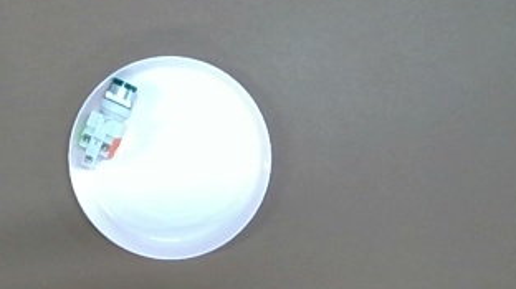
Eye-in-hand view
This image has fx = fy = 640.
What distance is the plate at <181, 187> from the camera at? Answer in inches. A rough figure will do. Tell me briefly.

In this image, the depth of the plate at <181, 187> is roughly 24 inches.

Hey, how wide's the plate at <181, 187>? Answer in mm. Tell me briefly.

The span of the plate at <181, 187> from edge to edge is 183 millimetres.

